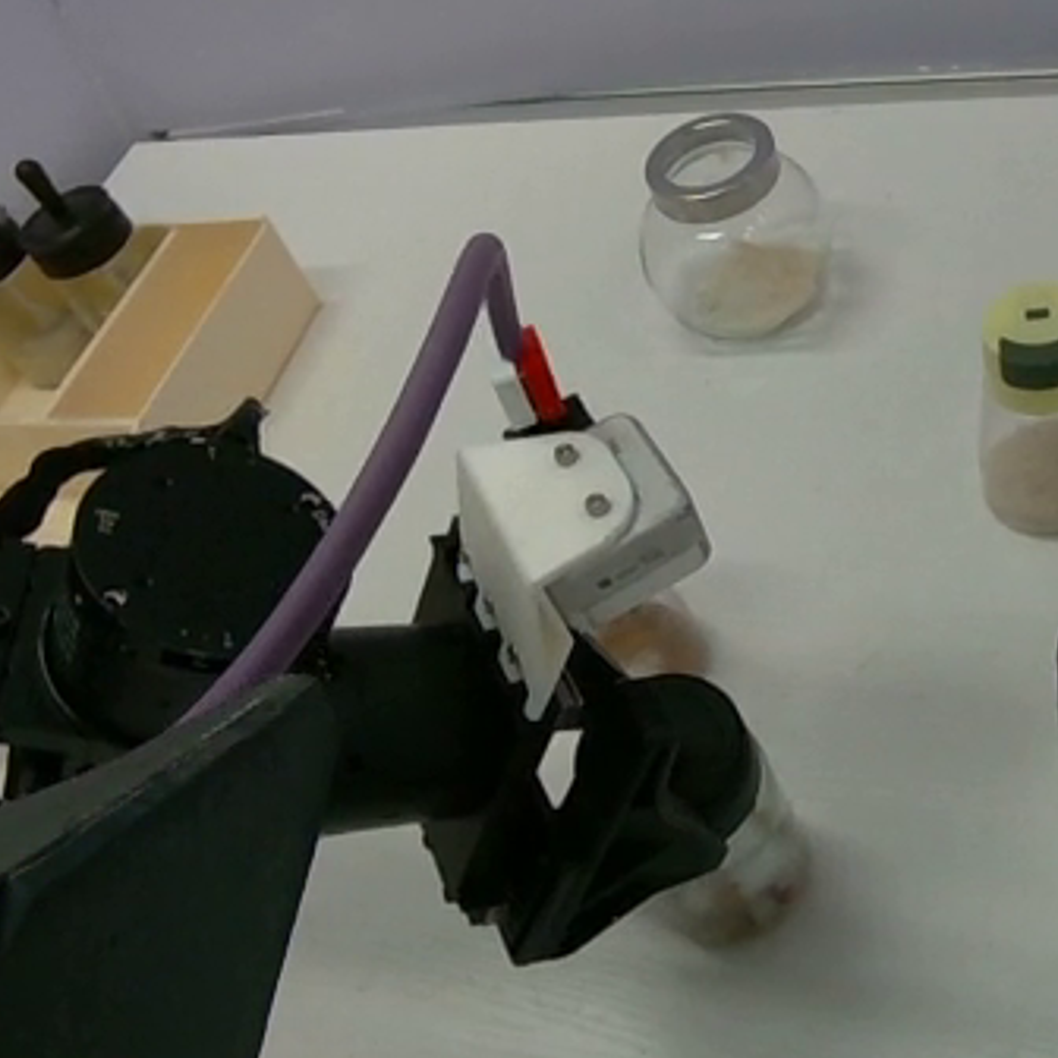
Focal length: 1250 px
For a 4 cm opening, is the silver-lid jar at (738, 244) narrow enough? Answer yes or no.
Answer:
No
Tell me the distance from the viewpoint to the silver-lid jar at (738, 244). Give it in cm.
Answer:
63.5 cm
